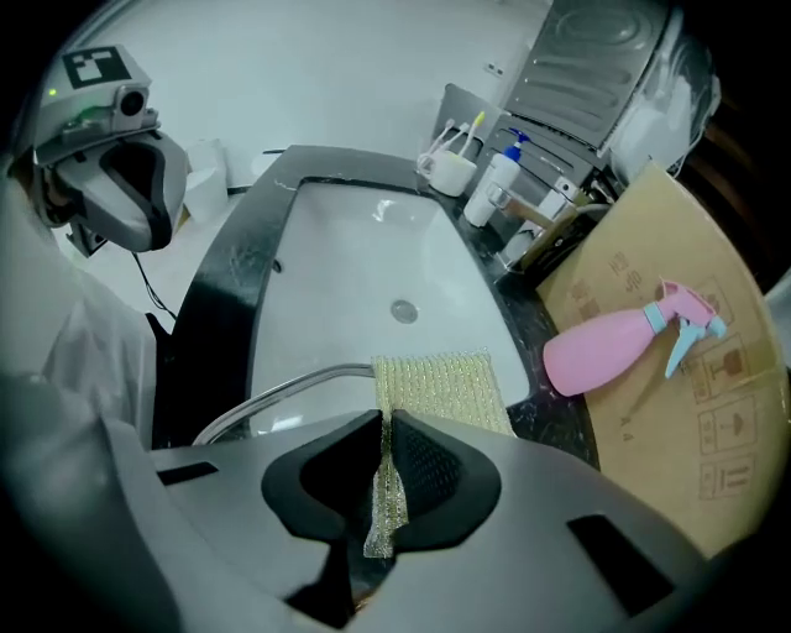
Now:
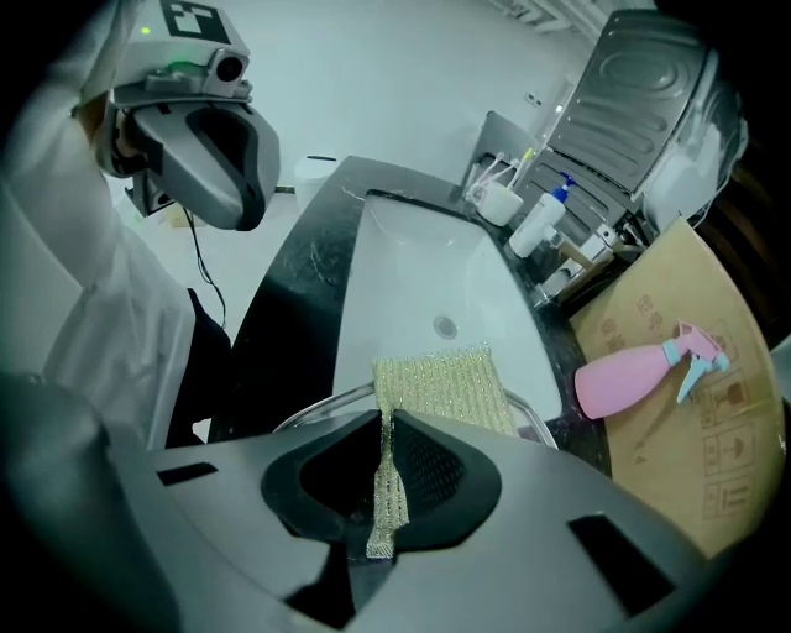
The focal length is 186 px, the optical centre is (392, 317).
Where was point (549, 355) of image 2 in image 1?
[511, 330]
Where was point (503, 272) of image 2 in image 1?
[459, 245]
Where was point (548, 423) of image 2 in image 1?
[511, 407]
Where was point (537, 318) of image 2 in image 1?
[494, 290]
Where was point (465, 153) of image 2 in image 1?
[424, 129]
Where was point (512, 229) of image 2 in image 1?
[467, 198]
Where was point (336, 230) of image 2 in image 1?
[260, 228]
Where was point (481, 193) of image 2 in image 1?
[432, 164]
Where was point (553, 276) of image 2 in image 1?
[511, 242]
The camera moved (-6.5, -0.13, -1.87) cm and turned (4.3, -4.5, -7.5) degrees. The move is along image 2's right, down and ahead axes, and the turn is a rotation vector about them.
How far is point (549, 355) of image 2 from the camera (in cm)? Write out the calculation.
Same point in image 1: (511, 330)
Lens distortion: too large to triangulate
Depth by eye ≈ 23.7 cm
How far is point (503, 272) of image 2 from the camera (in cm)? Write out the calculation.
Same point in image 1: (459, 245)
Lens distortion: too large to triangulate
Depth by eye ≈ 35.3 cm
